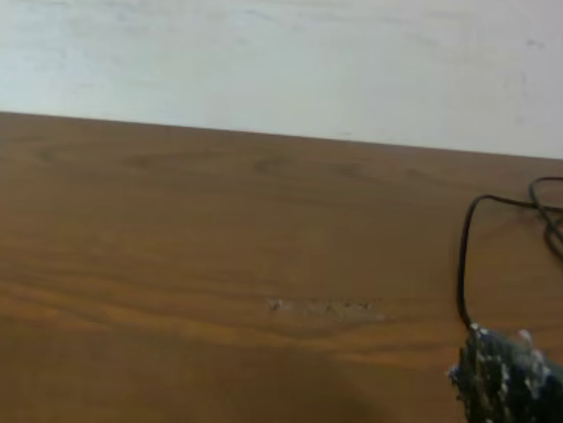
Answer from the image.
Operator: Could you figure out which of the point at <164, 45> and the point at <86, 362> is farther away?
Robot: The point at <164, 45>, it's more distant.
Operator: Which is farther out, the point at <73, 51> or the point at <398, 220>?
Robot: The point at <73, 51> is further.
Operator: In this picture, how far from the camera is the point at <524, 199>?
Robot: 21.5 inches or so.
